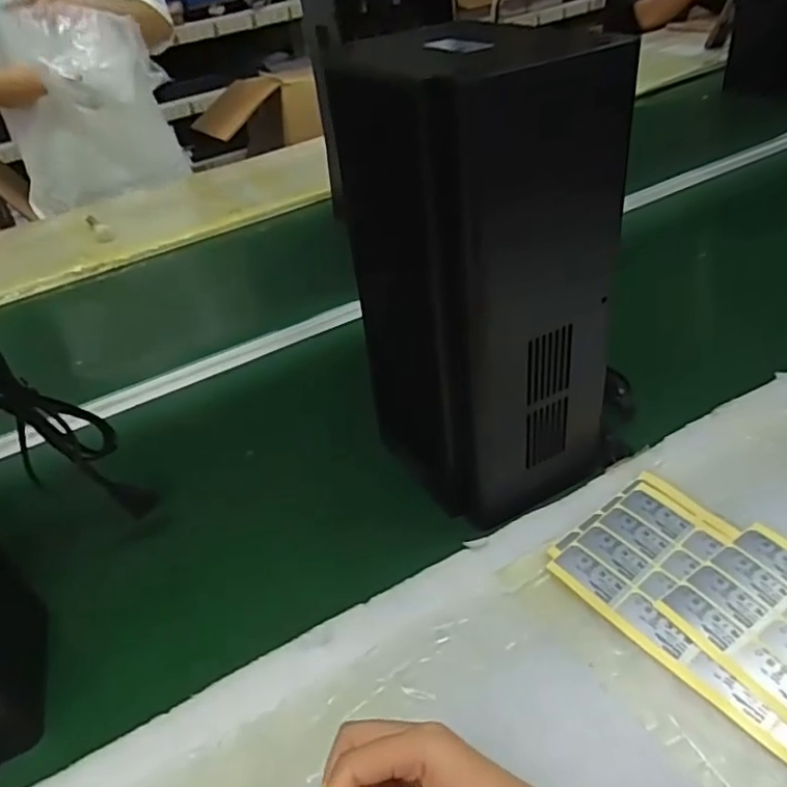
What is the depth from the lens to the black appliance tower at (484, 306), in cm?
51.2
